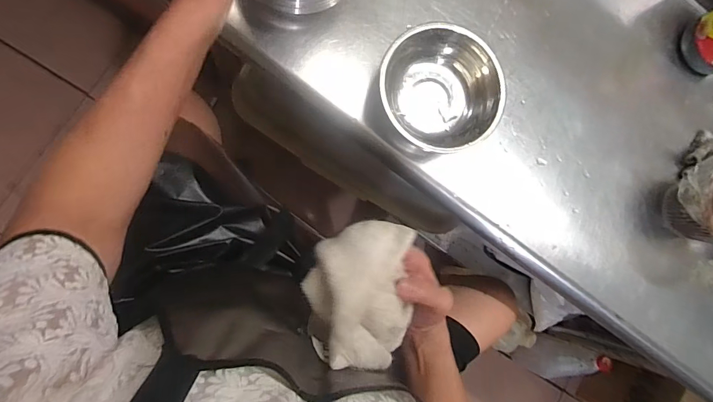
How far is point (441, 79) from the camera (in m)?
0.473
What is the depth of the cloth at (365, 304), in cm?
34.6
